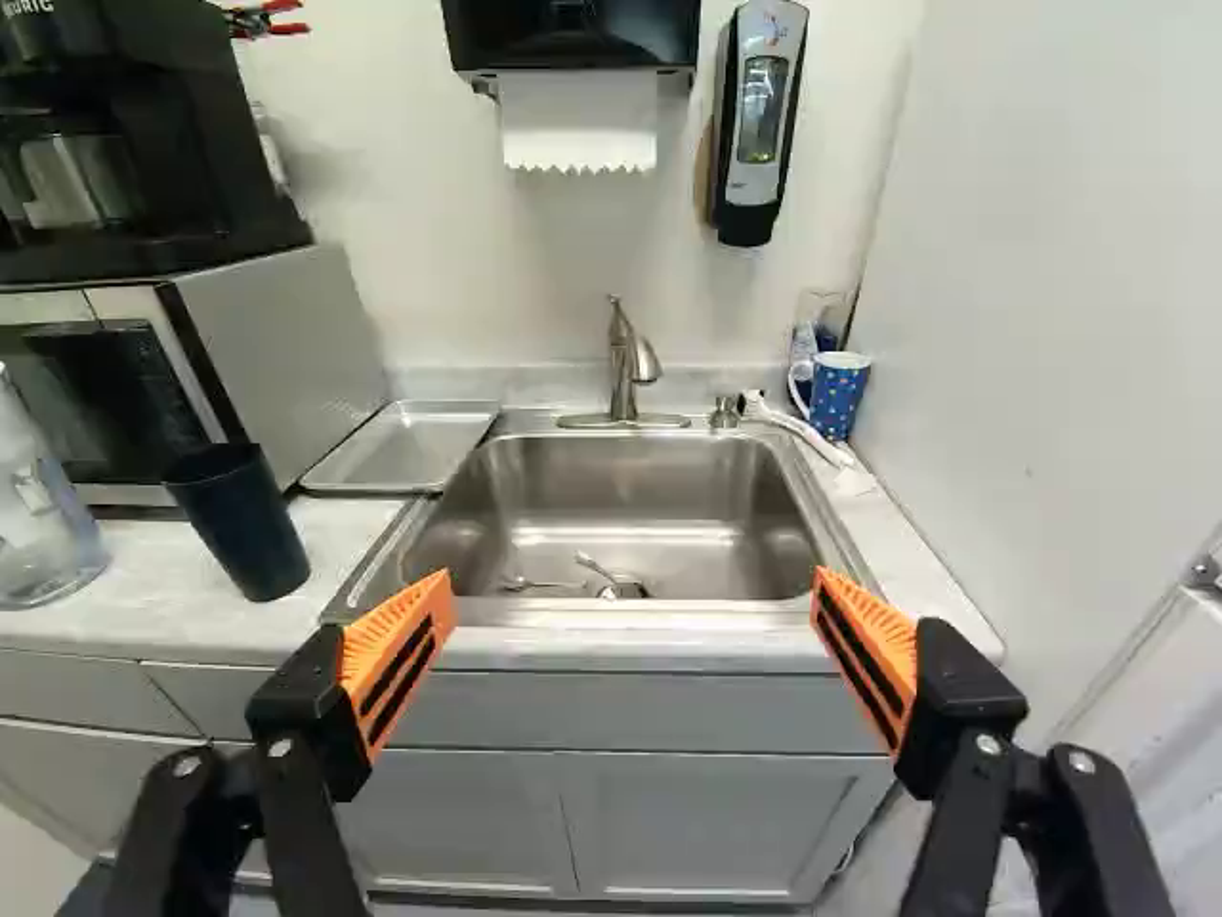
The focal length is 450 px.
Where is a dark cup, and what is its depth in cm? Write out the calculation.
Location: (241, 522)
Edges: (201, 447), (283, 594)
Apparent size = √((283 - 201)² + (594 - 447)²) = 168 px
True size ≈ 17.5 cm
Distance = focal length × true size / apparent size = 450 × 17.5 / 168 = 46.9 cm
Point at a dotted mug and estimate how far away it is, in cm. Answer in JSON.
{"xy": [835, 394], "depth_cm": 71.5}
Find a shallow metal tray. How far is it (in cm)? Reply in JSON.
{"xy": [401, 447], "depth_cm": 77.5}
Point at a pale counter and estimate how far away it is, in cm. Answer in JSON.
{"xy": [927, 556], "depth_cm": 53.6}
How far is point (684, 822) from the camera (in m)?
0.623
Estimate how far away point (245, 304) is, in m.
0.561
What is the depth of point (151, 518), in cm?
61.0
